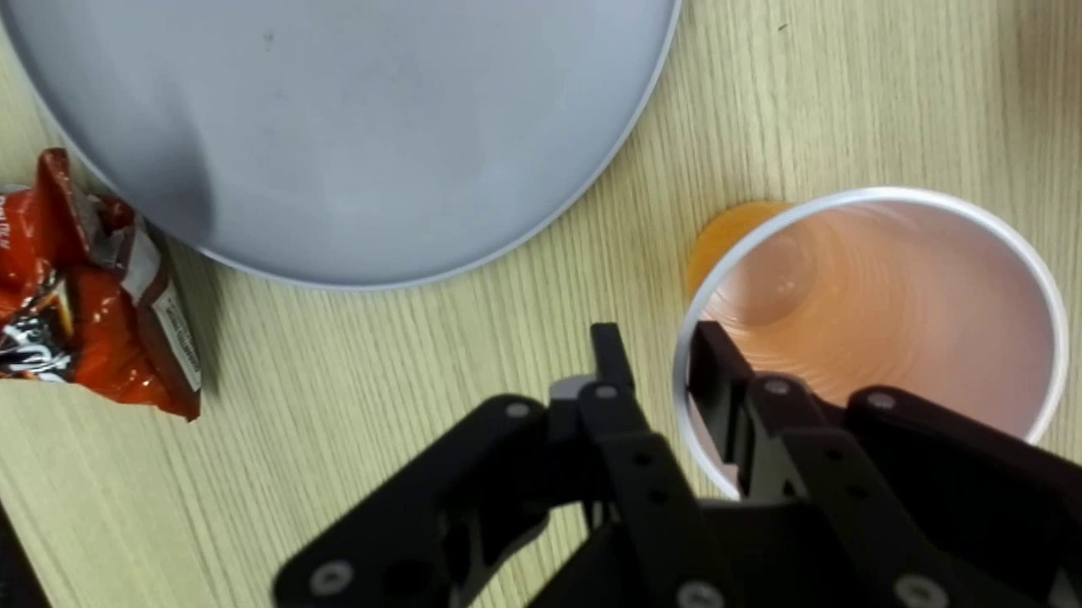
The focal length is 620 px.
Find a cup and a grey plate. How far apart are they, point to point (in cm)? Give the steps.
Cup: at (947, 287), depth: about 20.9 cm
Grey plate: at (363, 135), depth: about 25.7 cm
Gap across the image: about 22.1 cm
Depth gap = 25.7 - 20.9 = 4.8 cm
Straight-line distance = sqrt(gap across the image^2 + depth gap^2) = sqrt(22.1^2 + 4.8^2) = 22.6 cm
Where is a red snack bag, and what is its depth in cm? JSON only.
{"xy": [110, 320], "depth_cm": 23.0}
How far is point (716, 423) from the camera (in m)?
0.149
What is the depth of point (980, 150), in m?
0.252
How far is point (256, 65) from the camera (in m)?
0.252
